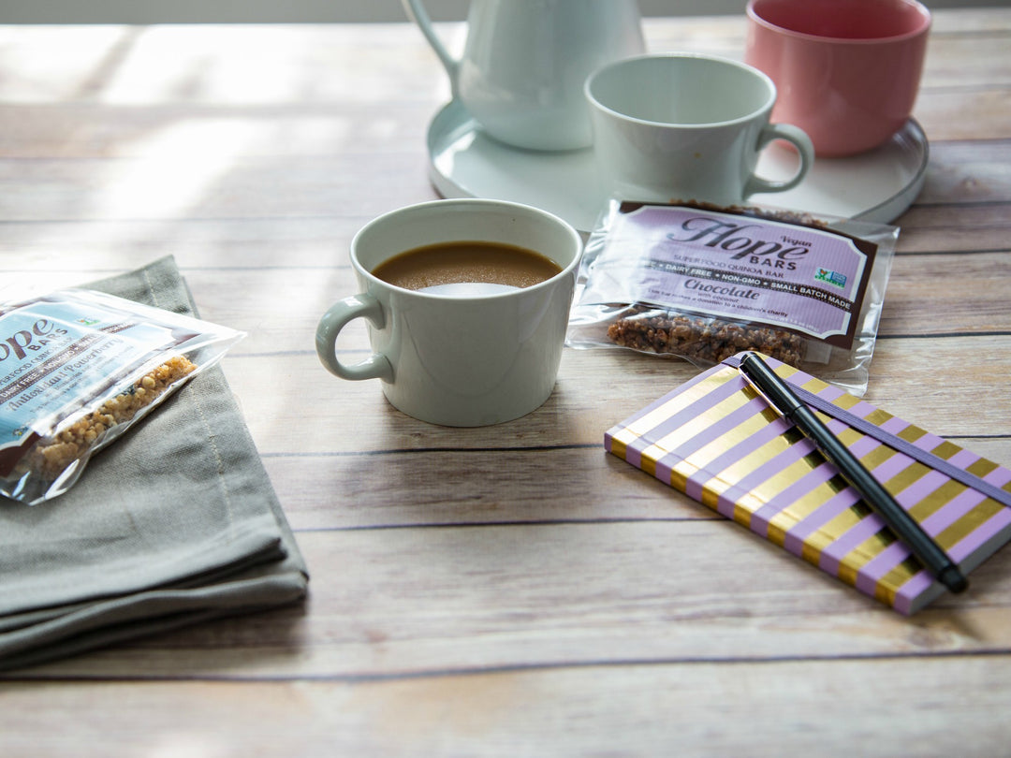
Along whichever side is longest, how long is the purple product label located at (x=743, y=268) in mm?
122
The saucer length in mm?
268
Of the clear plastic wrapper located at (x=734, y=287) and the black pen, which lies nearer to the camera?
black pen
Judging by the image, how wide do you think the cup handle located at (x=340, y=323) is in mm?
28
